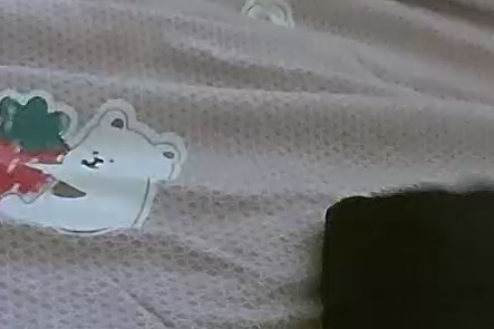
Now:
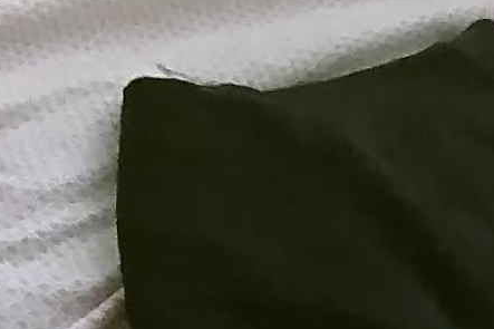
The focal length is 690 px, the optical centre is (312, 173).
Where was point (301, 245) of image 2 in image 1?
out of view
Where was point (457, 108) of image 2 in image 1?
out of view
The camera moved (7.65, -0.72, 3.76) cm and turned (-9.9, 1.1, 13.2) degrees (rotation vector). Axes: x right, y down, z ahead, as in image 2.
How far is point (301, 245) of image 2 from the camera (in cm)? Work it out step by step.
In image 1: out of view, so can't triangulate
Depth by eye ≈ 18.9 cm
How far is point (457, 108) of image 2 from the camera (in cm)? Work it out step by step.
In image 1: out of view, so can't triangulate
Depth by eye ≈ 25.8 cm
